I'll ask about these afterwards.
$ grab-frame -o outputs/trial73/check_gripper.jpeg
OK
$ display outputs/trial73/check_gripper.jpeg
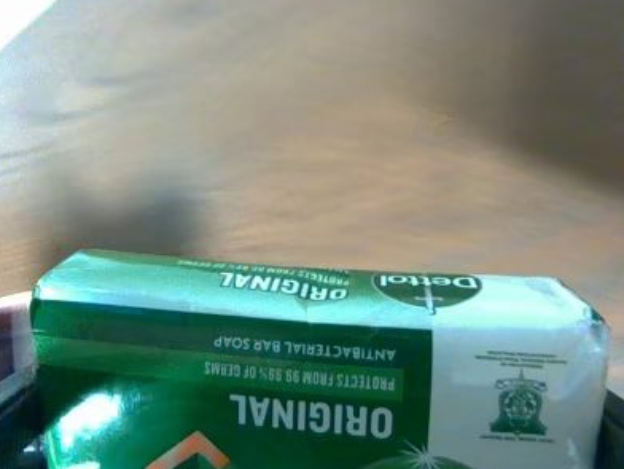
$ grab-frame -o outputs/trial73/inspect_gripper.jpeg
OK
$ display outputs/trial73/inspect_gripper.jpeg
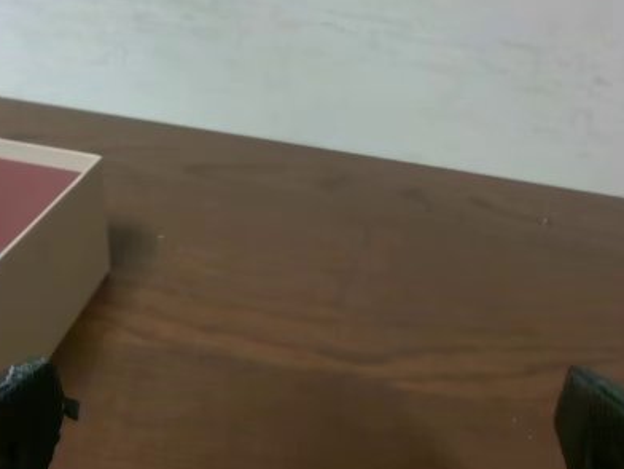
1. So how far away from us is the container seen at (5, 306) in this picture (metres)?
0.251 meters
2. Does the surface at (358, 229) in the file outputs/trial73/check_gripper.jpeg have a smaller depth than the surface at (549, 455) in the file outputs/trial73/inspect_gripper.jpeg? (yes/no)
Yes
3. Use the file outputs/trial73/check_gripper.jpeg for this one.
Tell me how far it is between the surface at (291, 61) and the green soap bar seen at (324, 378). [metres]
0.238 meters
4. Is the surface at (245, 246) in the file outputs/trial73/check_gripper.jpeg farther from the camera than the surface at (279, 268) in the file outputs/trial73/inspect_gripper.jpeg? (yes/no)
No
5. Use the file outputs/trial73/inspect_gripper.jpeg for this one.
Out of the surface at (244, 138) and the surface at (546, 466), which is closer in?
The surface at (546, 466)
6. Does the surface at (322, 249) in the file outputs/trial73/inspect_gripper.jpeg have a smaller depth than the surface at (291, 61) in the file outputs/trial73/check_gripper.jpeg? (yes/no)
No
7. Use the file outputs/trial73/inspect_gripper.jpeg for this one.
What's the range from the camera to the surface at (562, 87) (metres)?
0.561 meters
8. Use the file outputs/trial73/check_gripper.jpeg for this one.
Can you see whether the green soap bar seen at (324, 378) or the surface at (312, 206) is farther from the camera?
The surface at (312, 206)
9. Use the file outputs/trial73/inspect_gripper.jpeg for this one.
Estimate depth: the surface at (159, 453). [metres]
0.266 meters
